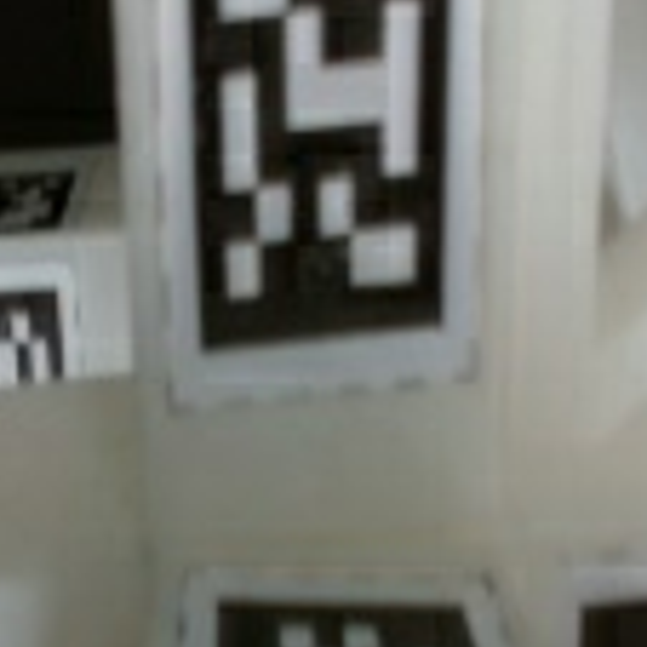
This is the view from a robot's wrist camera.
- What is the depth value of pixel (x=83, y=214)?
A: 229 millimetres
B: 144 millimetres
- B
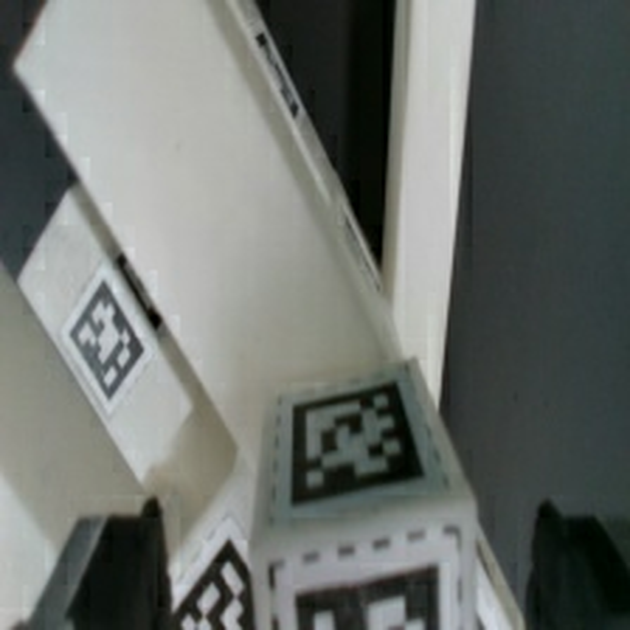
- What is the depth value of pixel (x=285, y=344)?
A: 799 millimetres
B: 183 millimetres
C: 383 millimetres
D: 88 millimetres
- D
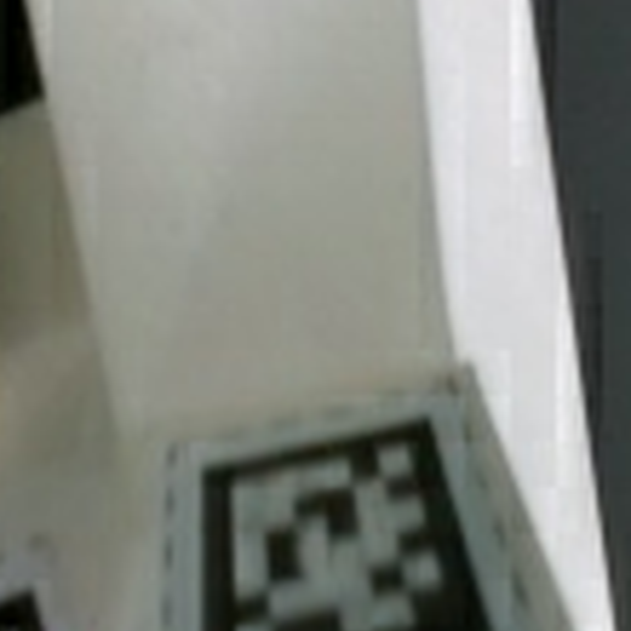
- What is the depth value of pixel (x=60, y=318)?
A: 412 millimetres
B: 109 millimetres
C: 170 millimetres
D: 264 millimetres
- C
